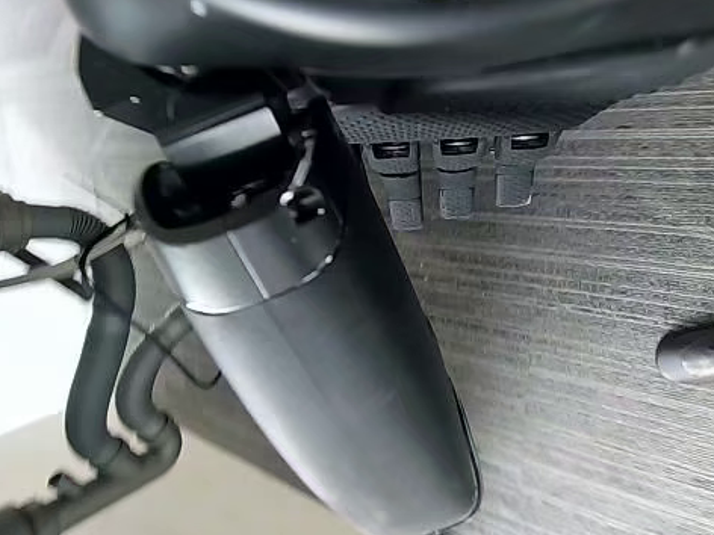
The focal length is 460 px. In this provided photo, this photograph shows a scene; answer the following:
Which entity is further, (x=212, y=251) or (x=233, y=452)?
(x=233, y=452)

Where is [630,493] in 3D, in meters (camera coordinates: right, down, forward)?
(0.373, 0.309, 0.596)

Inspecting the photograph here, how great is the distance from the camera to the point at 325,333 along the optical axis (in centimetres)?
7.7

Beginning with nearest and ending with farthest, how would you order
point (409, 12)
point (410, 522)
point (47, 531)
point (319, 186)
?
point (409, 12), point (319, 186), point (410, 522), point (47, 531)

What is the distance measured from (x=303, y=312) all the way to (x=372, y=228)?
0.062 feet

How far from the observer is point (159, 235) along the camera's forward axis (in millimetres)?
70

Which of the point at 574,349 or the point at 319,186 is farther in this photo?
the point at 574,349

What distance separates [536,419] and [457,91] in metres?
0.689

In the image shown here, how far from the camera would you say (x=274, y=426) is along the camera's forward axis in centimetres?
8.8

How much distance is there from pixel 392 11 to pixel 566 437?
71.2 centimetres

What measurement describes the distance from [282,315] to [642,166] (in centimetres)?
59.0

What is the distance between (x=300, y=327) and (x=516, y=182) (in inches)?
3.88

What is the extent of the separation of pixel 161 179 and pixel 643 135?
59.8 centimetres

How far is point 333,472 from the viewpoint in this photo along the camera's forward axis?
0.093 m

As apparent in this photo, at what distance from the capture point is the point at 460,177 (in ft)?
0.491

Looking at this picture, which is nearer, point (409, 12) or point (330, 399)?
point (409, 12)

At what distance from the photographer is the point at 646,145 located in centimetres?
51.8

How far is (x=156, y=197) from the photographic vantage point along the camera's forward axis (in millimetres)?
74

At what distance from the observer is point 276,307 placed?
73mm

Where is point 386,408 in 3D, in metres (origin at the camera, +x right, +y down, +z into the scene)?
(0.006, 0.028, 0.090)

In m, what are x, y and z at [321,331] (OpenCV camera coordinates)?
(-0.006, 0.011, 0.077)

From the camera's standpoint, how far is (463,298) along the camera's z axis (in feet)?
2.281

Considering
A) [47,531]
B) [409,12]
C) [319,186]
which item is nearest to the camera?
[409,12]
